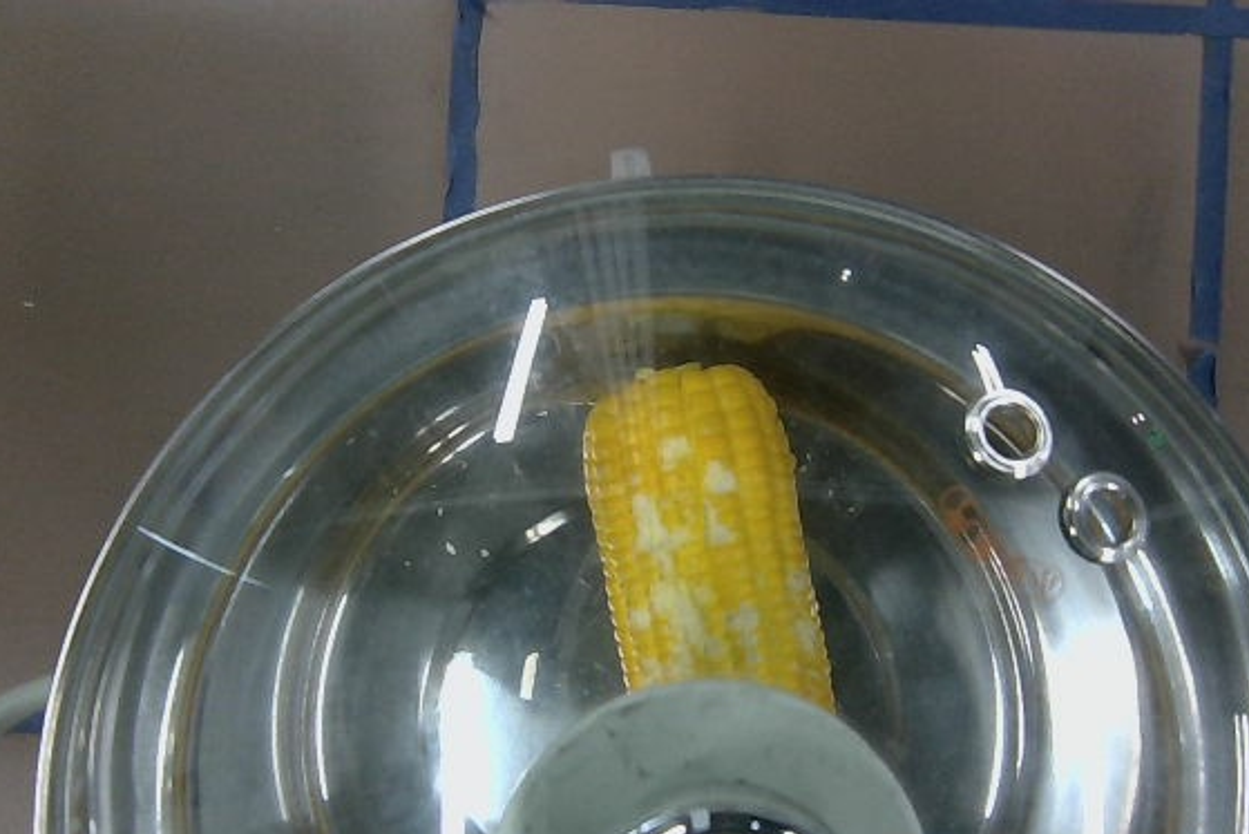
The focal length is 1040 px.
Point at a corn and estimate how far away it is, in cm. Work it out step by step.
Pixel: (689, 470)
Endpoints: (605, 564), (801, 529)
Size in pixels = sqrt((801 - 605)**2 + (564 - 529)**2) = 199 px
Actual size ~ 4.7 cm
Depth = focal length * actual size / size in pixels = 1040 * 4.7 / 199 = 24.6 cm
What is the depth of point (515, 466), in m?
0.27
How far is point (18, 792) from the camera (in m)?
0.33
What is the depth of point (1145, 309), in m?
0.33
